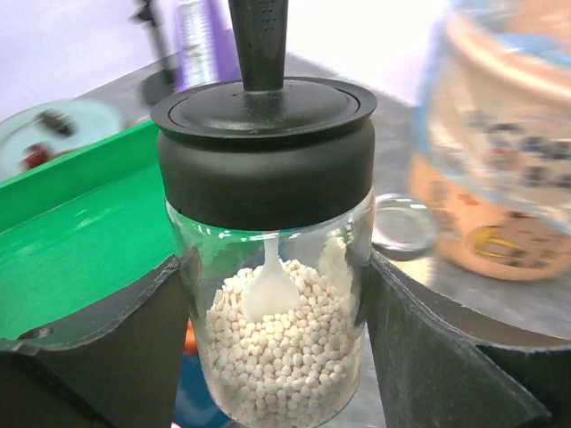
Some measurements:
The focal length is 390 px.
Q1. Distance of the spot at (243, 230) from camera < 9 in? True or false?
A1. True

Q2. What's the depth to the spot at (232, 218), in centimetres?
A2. About 9.6 cm

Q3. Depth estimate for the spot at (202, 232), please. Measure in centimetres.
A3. About 10.1 cm

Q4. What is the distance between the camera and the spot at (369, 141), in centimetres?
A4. About 10.4 cm

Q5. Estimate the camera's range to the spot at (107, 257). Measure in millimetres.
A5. About 452 mm

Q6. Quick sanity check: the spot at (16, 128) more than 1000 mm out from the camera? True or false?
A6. False

